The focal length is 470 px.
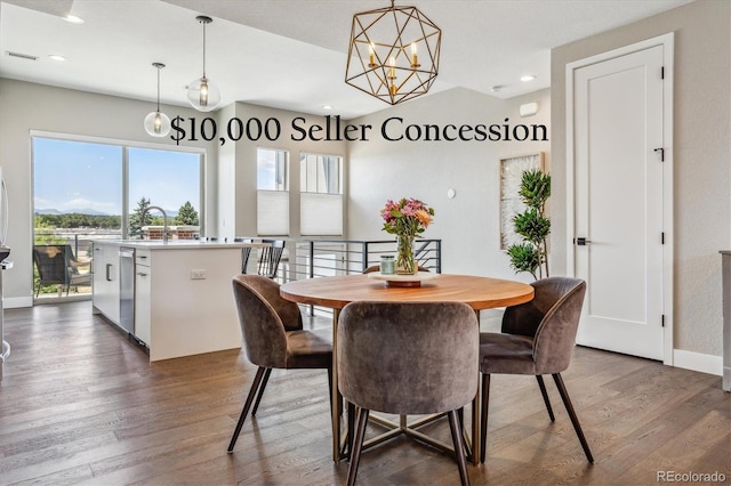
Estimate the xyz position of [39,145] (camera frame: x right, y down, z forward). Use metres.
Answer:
(-4.39, -1.32, 6.33)

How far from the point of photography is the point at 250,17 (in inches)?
142

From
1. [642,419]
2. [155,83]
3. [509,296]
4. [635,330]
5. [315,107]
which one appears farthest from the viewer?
[315,107]

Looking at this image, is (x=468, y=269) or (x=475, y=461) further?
(x=468, y=269)

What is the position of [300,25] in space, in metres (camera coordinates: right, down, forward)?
(-0.52, -1.75, 3.77)

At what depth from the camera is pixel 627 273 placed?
3.81m

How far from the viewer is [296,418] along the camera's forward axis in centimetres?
253

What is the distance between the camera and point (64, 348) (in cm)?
400

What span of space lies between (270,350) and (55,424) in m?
1.32

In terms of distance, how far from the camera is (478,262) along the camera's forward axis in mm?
6316

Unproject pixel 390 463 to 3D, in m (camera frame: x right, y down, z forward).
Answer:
(0.11, 0.95, 2.03)

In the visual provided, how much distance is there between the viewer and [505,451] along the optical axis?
2146mm

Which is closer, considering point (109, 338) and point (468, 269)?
point (109, 338)

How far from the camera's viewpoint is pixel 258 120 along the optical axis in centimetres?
738

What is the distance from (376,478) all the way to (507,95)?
5.11 m

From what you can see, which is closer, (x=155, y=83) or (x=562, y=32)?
(x=562, y=32)

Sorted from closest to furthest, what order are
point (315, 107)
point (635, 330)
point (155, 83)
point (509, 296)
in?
point (509, 296) → point (635, 330) → point (155, 83) → point (315, 107)

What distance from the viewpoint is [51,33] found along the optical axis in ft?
15.3

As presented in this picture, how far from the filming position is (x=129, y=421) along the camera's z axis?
97.3 inches

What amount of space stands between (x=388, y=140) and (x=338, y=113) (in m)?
1.04

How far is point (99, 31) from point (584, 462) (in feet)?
17.4

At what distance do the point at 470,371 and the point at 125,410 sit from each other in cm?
203

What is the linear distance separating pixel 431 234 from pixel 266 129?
3.11 meters
